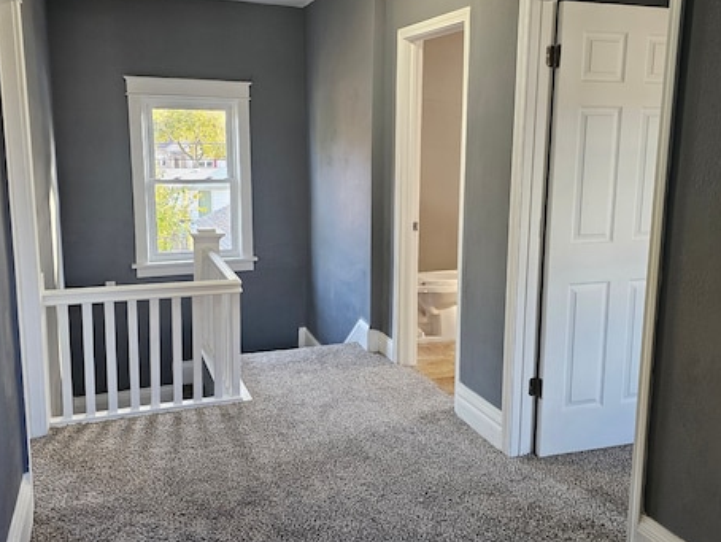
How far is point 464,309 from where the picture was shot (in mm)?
3397

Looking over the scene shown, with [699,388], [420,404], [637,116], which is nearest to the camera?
[699,388]

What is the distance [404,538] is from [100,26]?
427 cm

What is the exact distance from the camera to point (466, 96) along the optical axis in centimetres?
324

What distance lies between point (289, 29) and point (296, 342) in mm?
2612

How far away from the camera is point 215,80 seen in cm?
534

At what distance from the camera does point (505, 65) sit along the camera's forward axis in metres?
2.91

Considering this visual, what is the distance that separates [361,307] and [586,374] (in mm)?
1863

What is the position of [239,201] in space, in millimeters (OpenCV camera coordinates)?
(-1002, -581, 5626)

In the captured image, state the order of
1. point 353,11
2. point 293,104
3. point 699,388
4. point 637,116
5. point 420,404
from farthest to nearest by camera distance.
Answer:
point 293,104 > point 353,11 > point 420,404 > point 637,116 > point 699,388

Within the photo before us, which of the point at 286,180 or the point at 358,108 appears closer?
the point at 358,108

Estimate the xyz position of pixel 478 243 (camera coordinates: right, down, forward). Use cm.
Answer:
(57, -13, 324)

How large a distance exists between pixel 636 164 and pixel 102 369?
428 cm

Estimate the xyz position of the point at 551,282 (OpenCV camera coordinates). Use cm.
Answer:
(82, 5, 287)

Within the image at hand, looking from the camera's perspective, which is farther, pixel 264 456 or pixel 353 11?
pixel 353 11

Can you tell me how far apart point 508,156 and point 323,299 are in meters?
2.74

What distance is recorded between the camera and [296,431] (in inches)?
130

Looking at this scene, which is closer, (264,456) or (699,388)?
(699,388)

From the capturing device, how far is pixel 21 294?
3089mm

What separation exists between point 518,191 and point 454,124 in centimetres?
289

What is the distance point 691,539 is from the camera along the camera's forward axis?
209 cm

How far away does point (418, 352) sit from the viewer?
4.95 meters

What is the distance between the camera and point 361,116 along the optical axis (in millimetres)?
4332
